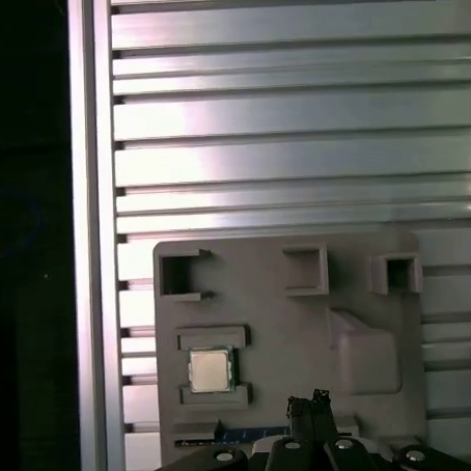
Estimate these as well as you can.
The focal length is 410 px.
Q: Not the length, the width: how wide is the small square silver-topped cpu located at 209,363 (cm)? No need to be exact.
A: approx. 3 cm
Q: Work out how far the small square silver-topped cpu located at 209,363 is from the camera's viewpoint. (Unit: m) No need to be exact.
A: approx. 0.33 m
